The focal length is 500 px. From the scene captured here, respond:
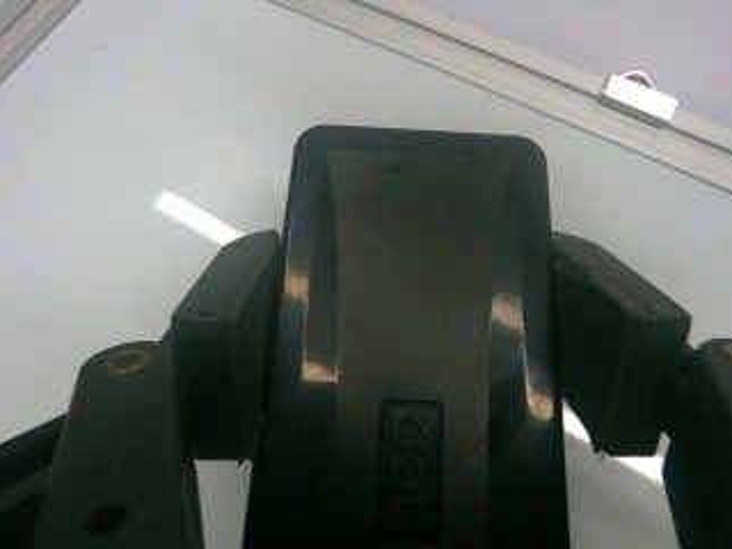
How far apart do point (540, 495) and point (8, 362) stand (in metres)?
0.112

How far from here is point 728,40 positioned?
15.0cm

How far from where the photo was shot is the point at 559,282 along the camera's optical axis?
86 millimetres

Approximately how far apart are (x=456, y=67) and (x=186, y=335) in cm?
10.6

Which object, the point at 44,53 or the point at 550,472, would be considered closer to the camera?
the point at 550,472

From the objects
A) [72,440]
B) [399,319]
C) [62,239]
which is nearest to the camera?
[72,440]

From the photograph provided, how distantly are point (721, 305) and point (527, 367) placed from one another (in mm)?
67

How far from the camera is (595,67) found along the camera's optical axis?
14.7 centimetres

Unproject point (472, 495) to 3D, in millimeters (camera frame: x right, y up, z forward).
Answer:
(15, -32, 71)

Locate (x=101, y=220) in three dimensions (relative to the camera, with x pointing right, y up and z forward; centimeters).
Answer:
(-6.5, 1.3, 12.2)

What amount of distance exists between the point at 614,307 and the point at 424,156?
4.3 cm

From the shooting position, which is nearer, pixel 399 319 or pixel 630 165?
pixel 399 319

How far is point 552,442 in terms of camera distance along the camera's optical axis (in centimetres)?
7.5

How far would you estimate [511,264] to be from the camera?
0.281ft

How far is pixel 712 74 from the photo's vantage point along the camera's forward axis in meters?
0.146

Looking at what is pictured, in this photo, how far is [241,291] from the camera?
0.245 feet

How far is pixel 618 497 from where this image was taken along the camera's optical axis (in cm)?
10.0
